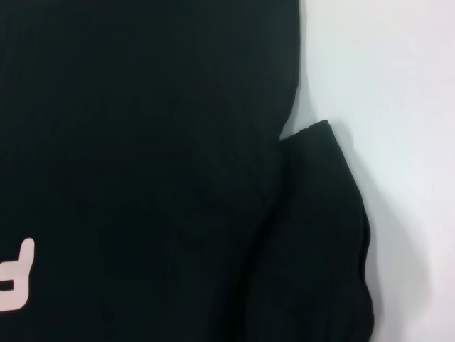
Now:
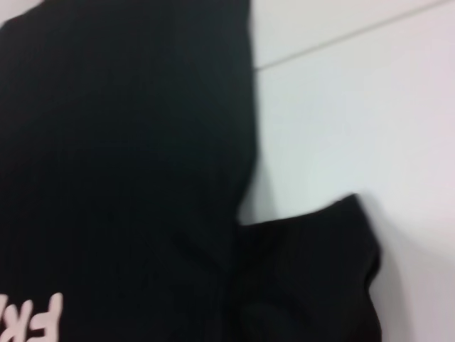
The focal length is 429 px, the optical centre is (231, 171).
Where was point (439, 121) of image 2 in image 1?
out of view
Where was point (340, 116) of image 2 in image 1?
[400, 39]
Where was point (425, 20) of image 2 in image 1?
out of view
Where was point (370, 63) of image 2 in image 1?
out of view
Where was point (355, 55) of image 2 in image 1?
out of view
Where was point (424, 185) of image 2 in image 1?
out of view
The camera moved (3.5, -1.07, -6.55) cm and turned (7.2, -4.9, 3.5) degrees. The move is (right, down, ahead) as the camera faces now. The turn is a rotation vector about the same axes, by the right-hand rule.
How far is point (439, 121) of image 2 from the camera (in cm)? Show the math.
Match in image 1: out of view, so can't triangulate
Depth ≈ 27.2 cm
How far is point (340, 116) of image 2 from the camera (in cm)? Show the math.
Match in image 1: (400, 39)
Lens distortion: small
With the camera's turn undone = (400, 39) rotated by (-7.2, 4.9, -3.5) degrees = (431, 81)
Disparity in x = 431 - 340 = 91 px
Pixels from centre = 431 - 231 = 200 px
Depth = (focal length * move right - pixels from centre * move ahead) / disparity = (429 * 3.5 - 200 * (-6.55)) / 91 = (1501.5 - (-1310)) / 91 = 2811.5 / 91 = 30.9 cm
